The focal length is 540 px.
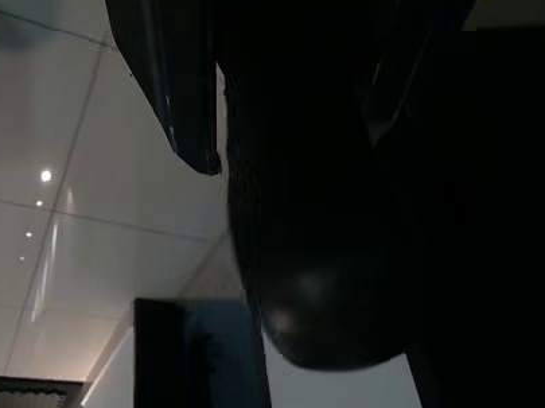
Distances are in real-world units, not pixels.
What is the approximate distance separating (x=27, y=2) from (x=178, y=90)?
1023 mm

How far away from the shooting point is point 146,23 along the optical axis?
0.066 m

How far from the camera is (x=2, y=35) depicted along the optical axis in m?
0.969

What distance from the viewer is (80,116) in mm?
1152

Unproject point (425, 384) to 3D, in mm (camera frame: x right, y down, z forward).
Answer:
(183, 217, 643)

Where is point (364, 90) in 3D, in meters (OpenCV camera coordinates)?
(0.014, -0.017, 0.083)

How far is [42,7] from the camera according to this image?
37.23 inches

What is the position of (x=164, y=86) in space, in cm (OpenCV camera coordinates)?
(-1.5, -1.6, 7.3)

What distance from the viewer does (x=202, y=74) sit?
0.234ft

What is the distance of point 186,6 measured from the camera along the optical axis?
0.064 m

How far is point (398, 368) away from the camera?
0.685m

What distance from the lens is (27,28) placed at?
969 mm

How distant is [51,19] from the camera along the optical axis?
0.967 meters
